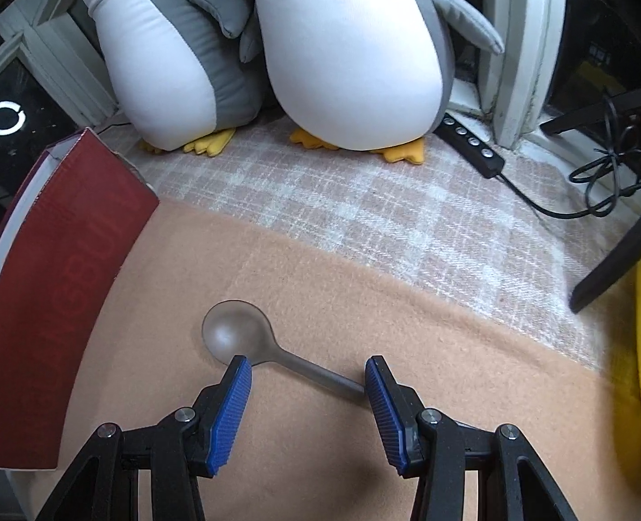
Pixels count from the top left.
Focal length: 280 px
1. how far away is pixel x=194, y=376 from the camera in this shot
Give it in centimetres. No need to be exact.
14 centimetres
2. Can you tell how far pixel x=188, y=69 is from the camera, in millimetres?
164 millimetres
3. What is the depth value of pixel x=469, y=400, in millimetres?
109 millimetres
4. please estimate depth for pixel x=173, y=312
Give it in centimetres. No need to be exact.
16 centimetres
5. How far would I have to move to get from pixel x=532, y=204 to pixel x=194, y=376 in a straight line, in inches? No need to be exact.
10 inches
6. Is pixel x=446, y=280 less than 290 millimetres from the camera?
Yes
